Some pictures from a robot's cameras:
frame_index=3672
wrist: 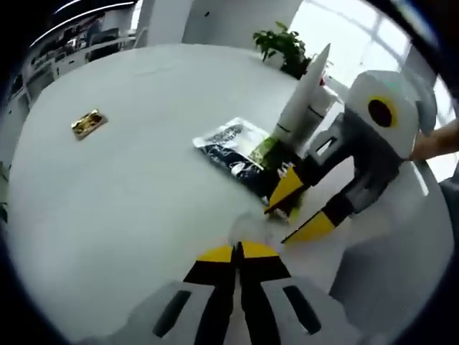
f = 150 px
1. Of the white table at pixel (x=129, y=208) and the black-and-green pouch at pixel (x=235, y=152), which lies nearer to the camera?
white table
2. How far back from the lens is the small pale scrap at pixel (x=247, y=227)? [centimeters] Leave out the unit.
14.7
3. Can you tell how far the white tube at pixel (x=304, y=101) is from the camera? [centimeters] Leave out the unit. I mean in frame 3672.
17.9
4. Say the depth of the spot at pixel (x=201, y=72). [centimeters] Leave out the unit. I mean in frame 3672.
37.7
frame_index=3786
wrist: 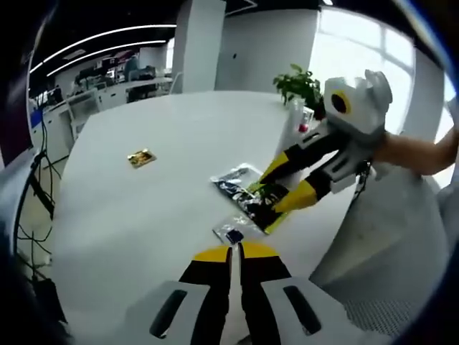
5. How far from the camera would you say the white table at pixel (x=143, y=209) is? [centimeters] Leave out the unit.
23.4
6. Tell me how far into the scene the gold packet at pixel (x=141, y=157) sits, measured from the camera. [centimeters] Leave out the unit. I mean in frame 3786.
34.4
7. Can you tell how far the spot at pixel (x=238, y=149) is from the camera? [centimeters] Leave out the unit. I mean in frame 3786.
42.5
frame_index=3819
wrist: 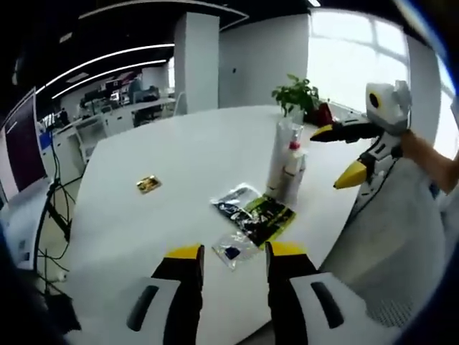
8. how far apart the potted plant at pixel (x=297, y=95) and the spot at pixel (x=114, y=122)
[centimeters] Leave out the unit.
228.2
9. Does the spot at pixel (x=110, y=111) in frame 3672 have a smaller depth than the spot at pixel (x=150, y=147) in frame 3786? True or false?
true
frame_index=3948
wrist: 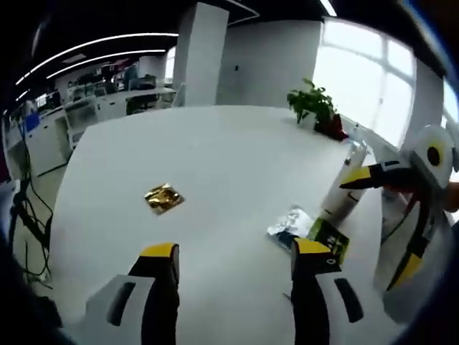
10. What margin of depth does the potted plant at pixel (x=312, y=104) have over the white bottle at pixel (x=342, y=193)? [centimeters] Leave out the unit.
60.2
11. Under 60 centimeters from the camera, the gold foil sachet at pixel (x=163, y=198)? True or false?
true
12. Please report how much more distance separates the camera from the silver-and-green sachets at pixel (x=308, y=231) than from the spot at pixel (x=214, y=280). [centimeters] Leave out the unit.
8.4
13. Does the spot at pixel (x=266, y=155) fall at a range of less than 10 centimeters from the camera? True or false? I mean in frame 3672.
false
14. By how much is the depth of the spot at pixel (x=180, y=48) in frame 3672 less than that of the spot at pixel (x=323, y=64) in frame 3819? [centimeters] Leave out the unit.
99.4
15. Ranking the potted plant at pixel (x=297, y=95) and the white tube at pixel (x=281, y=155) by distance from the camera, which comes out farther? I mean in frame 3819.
potted plant
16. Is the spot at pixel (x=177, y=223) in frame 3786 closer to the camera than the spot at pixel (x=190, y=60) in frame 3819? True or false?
true
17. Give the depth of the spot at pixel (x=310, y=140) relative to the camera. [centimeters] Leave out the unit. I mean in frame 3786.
17.7
